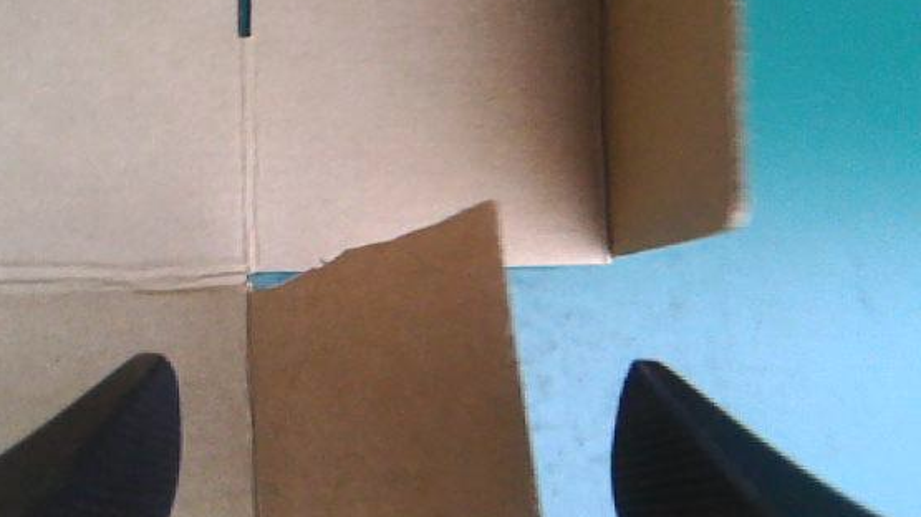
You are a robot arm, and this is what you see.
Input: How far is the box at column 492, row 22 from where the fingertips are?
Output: 155 mm
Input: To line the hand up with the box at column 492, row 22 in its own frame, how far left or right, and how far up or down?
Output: right 30 mm, then up 36 mm
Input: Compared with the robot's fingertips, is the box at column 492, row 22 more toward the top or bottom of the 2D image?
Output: top
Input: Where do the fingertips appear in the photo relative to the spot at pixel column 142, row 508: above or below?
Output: above
